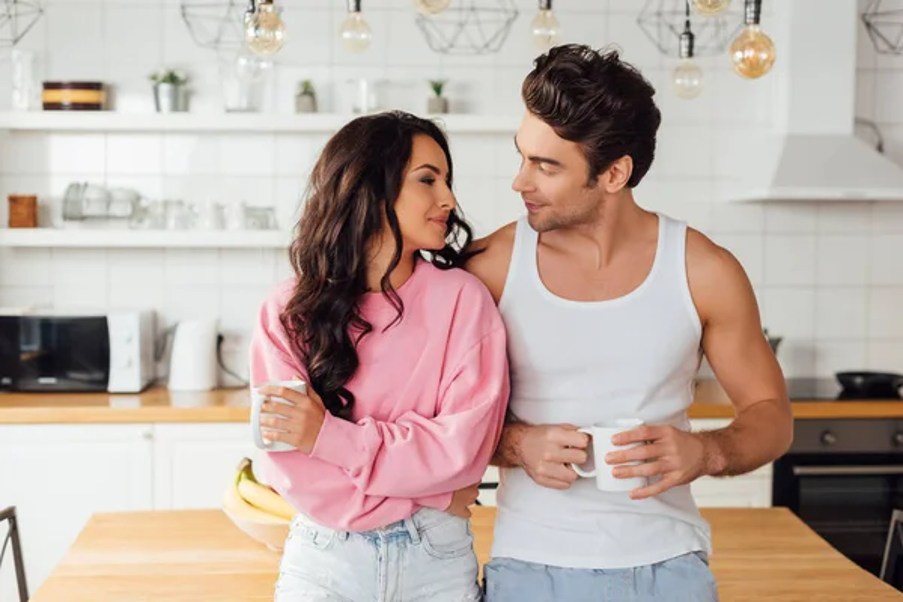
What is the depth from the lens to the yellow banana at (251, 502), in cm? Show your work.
Edges: (230, 493), (288, 505)
Physical span parallel to the image plane: about 10.6 cm
Apparent span = sqrt((288 - 230)^2 + (505 - 493)^2) = 59 px
Focal length: about 1160 px
Depth = focal length * physical span / apparent span = 1160 * 10.6 / 59 = 208.4 cm
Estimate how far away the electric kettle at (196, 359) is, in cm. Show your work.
Edges: (193, 319), (193, 391)
Physical span parallel to the image plane: about 24.5 cm
Apparent span = 391 - 319 = 72 px
Depth = focal length * physical span / apparent span = 1160 * 24.5 / 72 = 394.7 cm
